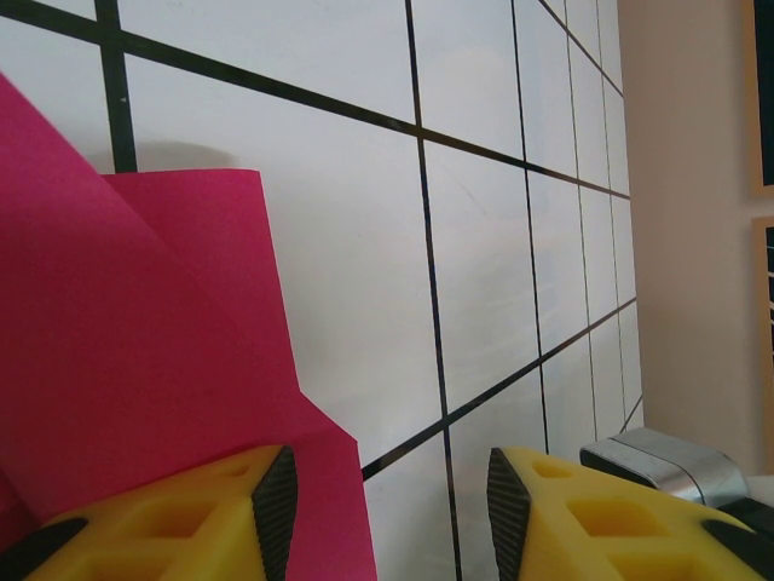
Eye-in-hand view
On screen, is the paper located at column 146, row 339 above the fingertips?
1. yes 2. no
1.
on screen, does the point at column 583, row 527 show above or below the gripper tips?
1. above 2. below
2.
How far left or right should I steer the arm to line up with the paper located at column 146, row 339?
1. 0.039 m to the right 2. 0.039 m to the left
2.
